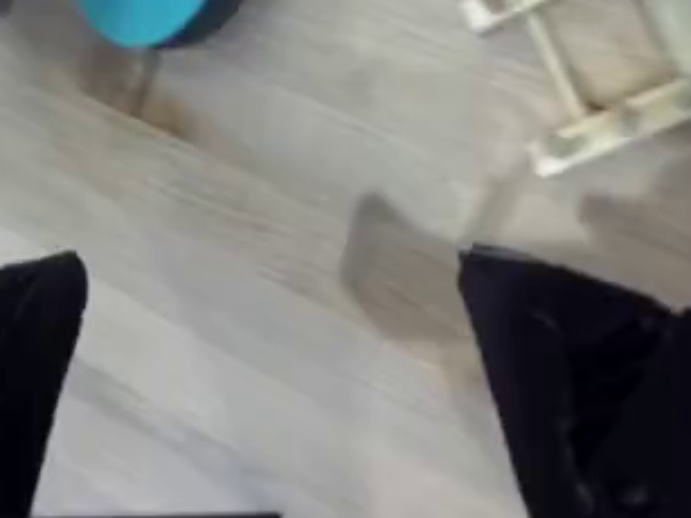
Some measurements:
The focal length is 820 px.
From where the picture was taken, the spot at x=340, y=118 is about 39.4 cm away.
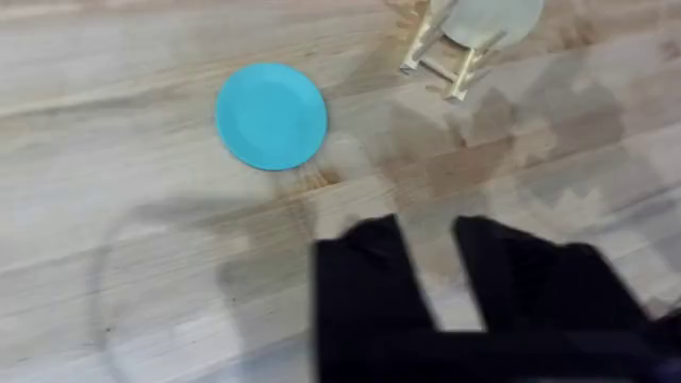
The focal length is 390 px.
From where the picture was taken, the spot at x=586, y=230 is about 50.4 cm away.
